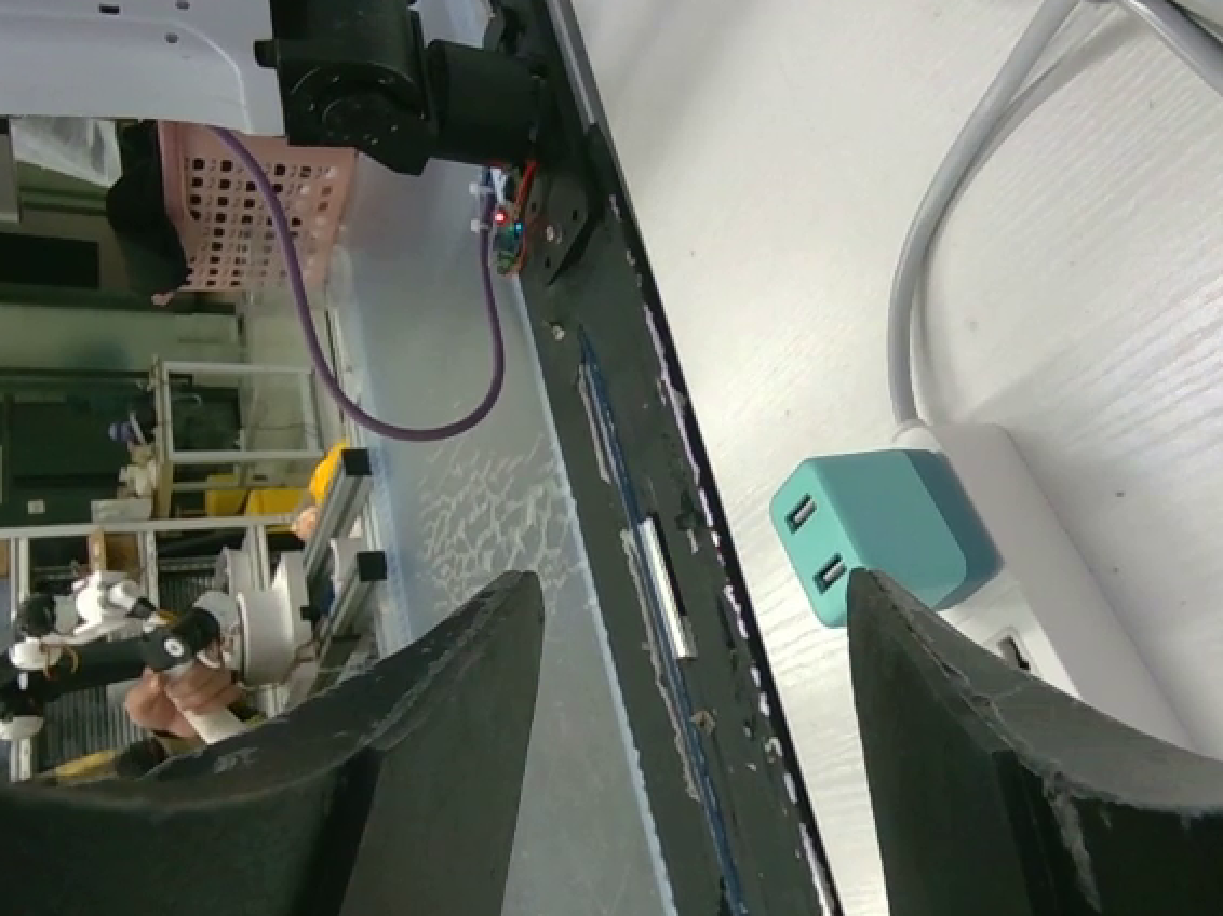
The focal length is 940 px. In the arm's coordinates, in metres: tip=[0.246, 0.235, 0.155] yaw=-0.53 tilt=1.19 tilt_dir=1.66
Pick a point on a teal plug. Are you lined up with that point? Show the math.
Teal plug: pixel (874, 510)
Spot straight below the gripper: (1183, 538)
Error right in the image ≈ -0.043 m
Error up in the image ≈ 0.007 m
Image right, in the arm's axes = (cos(yaw), sin(yaw)) = (cos(-0.53), sin(-0.53)) = (0.863, -0.506)
Image up, in the arm's axes = (-sin(yaw), cos(yaw)) = (0.506, 0.863)
Move = error right * image right + error up * image up = -0.043 * (0.863, -0.506) + 0.007 * (0.506, 0.863) = (-0.034, 0.028) m
Target = tip + move = (0.246, 0.235) + (-0.034, 0.028) = (0.212, 0.263) m
Distance to move = sqrt((-0.034)^2 + 0.028^2) = 0.044 m
Lined up (within 0.02 m)? 0.044 >= 0.02, so no
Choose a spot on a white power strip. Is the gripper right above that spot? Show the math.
White power strip: pixel (1038, 605)
Spot straight below the gripper: (1183, 538)
Error right in the image ≈ -0.023 m
Error up in the image ≈ -0.018 m
Image right, in the arm's axes = (cos(yaw), sin(yaw)) = (cos(-0.53), sin(-0.53)) = (0.863, -0.506)
Image up, in the arm's axes = (-sin(yaw), cos(yaw)) = (0.506, 0.863)
Move = error right * image right + error up * image up = -0.023 * (0.863, -0.506) + (-0.018) * (0.506, 0.863) = (-0.029, -0.004) m
Target = tip + move = (0.246, 0.235) + (-0.029, -0.004) = (0.217, 0.231) m
Distance to move = sqrt((-0.029)^2 + (-0.004)^2) = 0.029 m
Lined up (within 0.02 m)? 0.029 >= 0.02, so no
